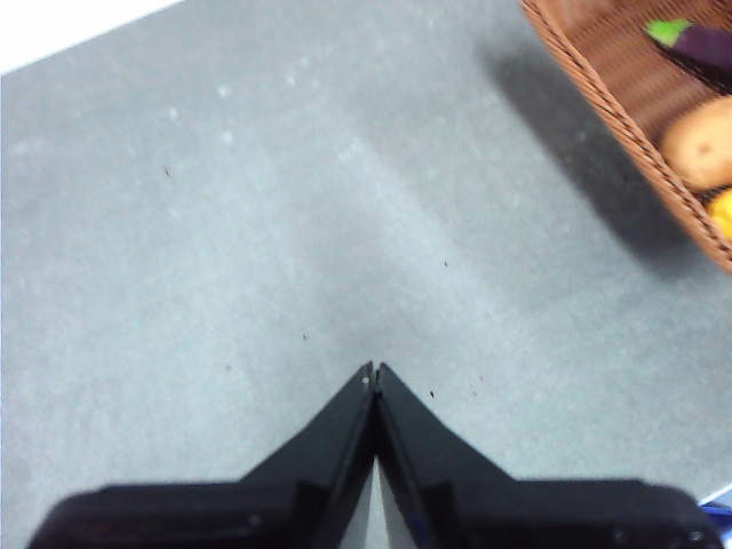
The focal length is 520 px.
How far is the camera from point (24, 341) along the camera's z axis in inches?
19.84

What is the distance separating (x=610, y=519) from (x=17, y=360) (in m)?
0.58

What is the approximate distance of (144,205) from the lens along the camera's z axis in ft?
1.84

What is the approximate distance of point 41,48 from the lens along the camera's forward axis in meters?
0.69

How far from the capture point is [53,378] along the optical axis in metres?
0.48

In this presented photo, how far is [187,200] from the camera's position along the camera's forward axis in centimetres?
55.8

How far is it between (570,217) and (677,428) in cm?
19.7

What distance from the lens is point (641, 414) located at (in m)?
0.40

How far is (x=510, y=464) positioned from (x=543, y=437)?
34 millimetres

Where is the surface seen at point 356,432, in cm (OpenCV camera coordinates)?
(-0.3, 2.9, 9.7)

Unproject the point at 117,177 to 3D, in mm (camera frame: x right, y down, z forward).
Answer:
(-289, -110, 586)

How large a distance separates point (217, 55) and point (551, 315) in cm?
51.2

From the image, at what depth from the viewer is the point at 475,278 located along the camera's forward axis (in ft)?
1.54

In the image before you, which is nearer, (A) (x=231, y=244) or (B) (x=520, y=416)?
(B) (x=520, y=416)

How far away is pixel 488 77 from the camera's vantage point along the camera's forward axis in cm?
57.5

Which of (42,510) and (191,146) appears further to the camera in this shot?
(191,146)

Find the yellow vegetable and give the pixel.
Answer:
[721,213]
